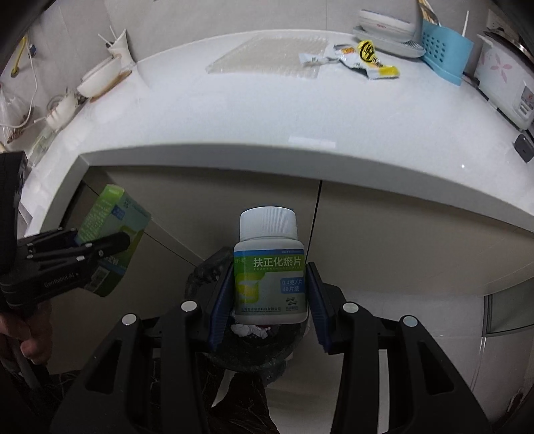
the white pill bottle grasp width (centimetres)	3.7
